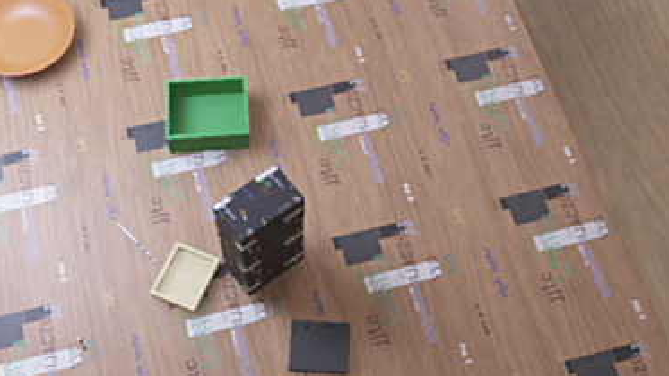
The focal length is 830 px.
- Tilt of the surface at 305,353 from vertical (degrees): 90
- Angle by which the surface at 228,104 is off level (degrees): 0
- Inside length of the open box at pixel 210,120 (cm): 9
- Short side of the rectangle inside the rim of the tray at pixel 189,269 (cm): 5
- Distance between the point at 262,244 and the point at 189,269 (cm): 15
